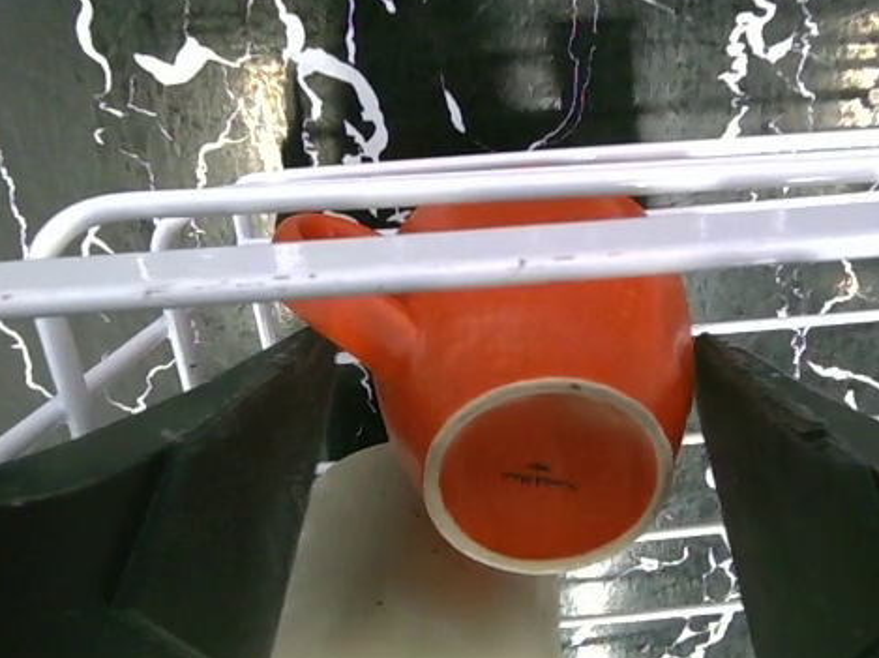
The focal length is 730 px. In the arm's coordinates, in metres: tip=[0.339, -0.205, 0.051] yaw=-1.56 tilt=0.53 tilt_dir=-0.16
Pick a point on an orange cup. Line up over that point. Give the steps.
Orange cup: pixel (540, 398)
Going straight down, the gripper lands at: (514, 349)
Gap right in the image ≈ 0.000 m
Gap up in the image ≈ 0.016 m (as if seen from straight overhead; perspective puts the point's pixel below the landing spot)
Image right, in the arm's axes = (cos(yaw), sin(yaw)) = (cos(-1.56), sin(-1.56)) = (0.011, -1.000)
Image up, in the arm's axes = (-sin(yaw), cos(yaw)) = (1.000, 0.011)
Move = gap right × image right + gap up × image up = 0.000 × (0.011, -1.000) + 0.016 × (1.000, 0.011) = (0.016, 0.000) m
Target = tip + move = (0.339, -0.205) + (0.016, 0.000) = (0.355, -0.205) m
Length of the move = √(0.016² + 0.000²) = 0.016 m
Lined up already (within 0.02 m)? 0.016 < 0.02, so yes
